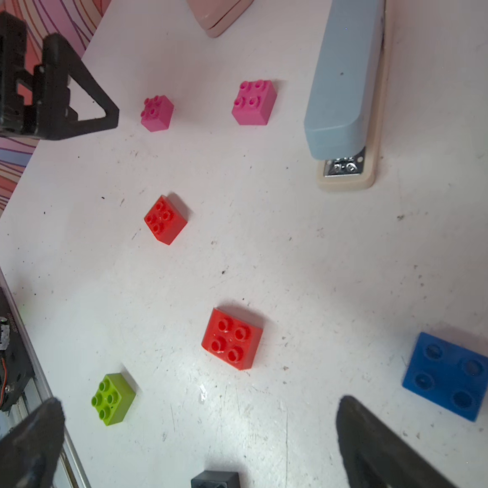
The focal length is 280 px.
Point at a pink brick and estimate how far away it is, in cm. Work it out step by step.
Pixel: (253, 106)
Edge pixels: (237, 96), (272, 108)
Size in pixels = sqrt((272 - 237)^2 + (108 - 96)^2) = 37 px
Actual size: about 3.5 cm
Distance = focal length * actual size / size in pixels = 280 * 3.5 / 37 = 26.5 cm
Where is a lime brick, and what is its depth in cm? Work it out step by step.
Pixel: (112, 398)
Edge pixels: (96, 390), (129, 407)
Size in pixels = sqrt((129 - 96)^2 + (407 - 390)^2) = 37 px
Actual size: about 3.7 cm
Distance = focal length * actual size / size in pixels = 280 * 3.7 / 37 = 28.0 cm
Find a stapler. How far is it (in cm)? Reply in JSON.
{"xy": [348, 90], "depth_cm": 17.5}
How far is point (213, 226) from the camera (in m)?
0.28
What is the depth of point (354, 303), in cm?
20.2
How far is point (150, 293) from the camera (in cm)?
30.8
